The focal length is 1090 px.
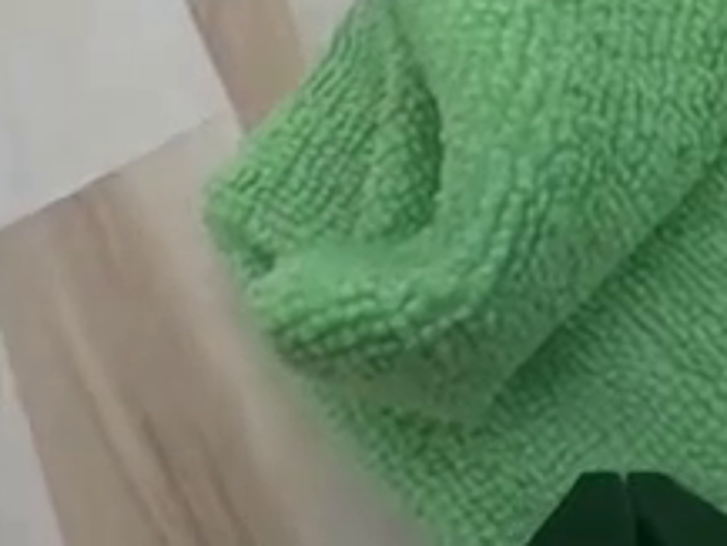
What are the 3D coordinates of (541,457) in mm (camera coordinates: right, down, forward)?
(20, 21, 122)

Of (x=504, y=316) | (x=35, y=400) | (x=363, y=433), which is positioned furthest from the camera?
(x=35, y=400)

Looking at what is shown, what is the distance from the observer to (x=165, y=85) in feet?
0.58

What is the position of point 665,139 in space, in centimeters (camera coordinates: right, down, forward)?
(3.2, -1.4, 11.4)

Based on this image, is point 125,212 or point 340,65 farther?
point 125,212

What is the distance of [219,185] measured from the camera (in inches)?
5.63

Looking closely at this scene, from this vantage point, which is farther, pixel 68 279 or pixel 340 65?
pixel 68 279

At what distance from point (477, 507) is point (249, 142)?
0.06 metres

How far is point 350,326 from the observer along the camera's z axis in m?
0.11

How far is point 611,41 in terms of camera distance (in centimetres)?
11.3

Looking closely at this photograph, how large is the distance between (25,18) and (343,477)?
0.329 ft

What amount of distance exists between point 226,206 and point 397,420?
0.114 ft

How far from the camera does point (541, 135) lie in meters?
0.11

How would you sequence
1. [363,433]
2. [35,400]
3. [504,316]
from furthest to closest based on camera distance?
1. [35,400]
2. [363,433]
3. [504,316]

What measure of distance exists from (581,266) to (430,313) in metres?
0.02

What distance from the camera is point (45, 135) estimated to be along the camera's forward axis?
17.8 centimetres

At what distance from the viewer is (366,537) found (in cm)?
13.4

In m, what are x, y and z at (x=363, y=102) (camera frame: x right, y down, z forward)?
(0.001, -0.021, 0.138)

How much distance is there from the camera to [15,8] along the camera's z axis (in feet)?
0.63

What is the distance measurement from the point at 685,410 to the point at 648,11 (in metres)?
0.04

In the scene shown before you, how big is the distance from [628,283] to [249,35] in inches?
3.10

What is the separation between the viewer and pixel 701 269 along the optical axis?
0.12 meters
